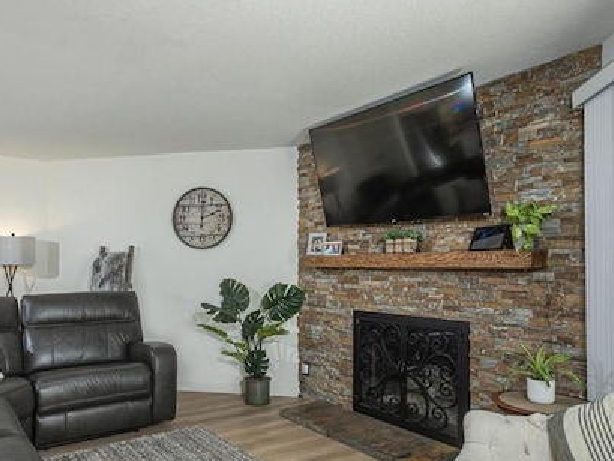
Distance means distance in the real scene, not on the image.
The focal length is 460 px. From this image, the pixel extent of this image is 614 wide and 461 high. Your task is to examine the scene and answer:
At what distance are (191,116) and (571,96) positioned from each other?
2.49m

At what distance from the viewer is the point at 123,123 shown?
369 centimetres

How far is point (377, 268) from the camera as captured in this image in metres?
3.61

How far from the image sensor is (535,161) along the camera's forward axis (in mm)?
2895

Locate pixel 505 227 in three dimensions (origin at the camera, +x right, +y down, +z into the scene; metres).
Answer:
(1.18, -0.01, 2.95)

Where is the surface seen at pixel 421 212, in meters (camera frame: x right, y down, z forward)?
(0.78, -0.12, 3.36)

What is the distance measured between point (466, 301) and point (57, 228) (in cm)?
415

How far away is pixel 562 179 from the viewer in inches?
109

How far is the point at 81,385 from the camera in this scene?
2.94 m

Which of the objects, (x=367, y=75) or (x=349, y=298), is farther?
(x=349, y=298)

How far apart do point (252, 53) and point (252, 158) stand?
208 cm

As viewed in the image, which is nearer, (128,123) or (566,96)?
(566,96)

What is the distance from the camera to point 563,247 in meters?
2.75

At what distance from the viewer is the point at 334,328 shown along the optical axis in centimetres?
405

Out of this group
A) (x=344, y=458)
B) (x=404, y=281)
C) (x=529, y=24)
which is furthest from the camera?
(x=404, y=281)

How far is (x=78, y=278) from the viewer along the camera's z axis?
476 cm

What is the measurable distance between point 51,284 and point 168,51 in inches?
135

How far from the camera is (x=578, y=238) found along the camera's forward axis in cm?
270

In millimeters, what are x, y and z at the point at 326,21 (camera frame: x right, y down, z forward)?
(81, -986, 2279)

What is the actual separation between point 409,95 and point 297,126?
3.52ft

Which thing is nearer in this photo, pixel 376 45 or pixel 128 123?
pixel 376 45

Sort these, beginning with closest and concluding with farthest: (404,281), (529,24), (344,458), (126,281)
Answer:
(529,24) < (344,458) < (404,281) < (126,281)

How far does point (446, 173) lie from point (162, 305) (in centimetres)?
302
